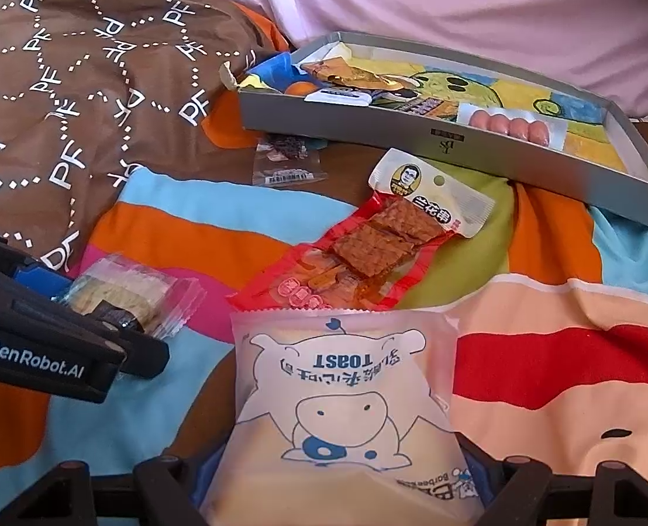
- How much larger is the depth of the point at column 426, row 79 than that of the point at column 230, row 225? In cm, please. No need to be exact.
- by 19 cm
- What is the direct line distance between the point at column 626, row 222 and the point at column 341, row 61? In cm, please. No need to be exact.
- That's roughly 26 cm.
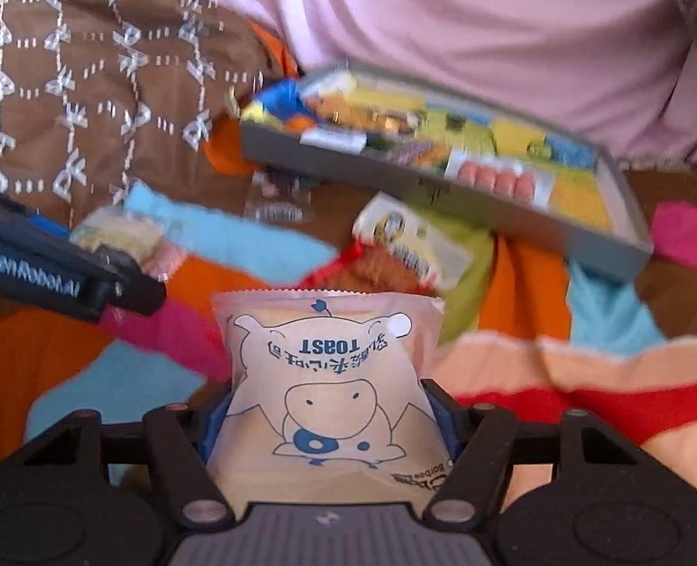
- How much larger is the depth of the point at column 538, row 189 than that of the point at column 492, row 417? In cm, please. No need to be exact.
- by 22 cm
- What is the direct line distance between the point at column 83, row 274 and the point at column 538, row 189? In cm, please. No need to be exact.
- That's roughly 31 cm.
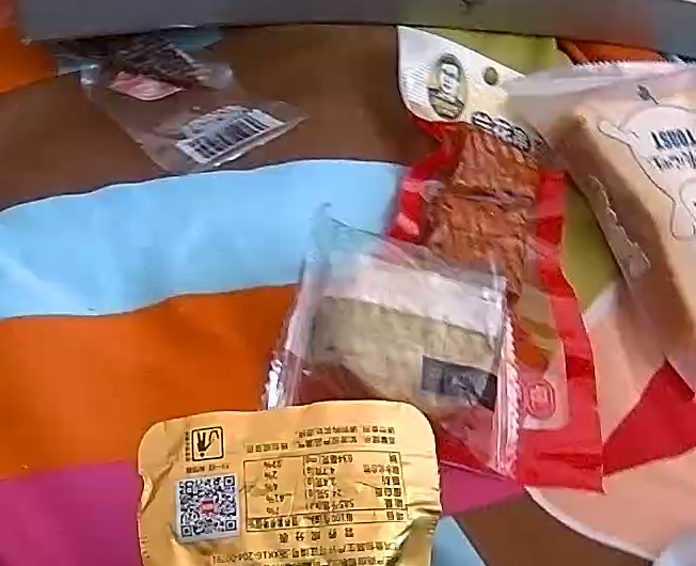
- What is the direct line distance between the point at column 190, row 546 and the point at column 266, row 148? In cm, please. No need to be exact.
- That's roughly 14 cm.
